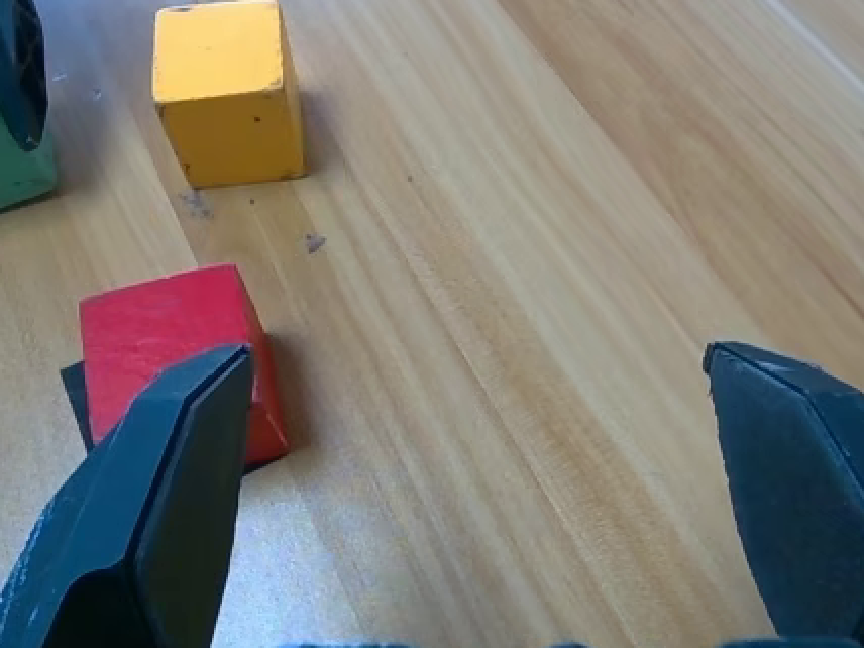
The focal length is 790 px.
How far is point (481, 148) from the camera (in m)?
0.268
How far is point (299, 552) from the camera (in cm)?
20.8
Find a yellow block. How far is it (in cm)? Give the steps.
Location: (227, 91)
Endpoints: (218, 5), (234, 182)
Size in pixels = sqrt((234 - 218)^2 + (182 - 5)^2) = 178 px
Actual size ≈ 5.4 cm
Distance = focal length * actual size / size in pixels = 790 * 5.4 / 178 = 24.0 cm
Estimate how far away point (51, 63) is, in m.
0.296
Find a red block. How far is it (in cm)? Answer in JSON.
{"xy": [146, 328], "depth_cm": 19.7}
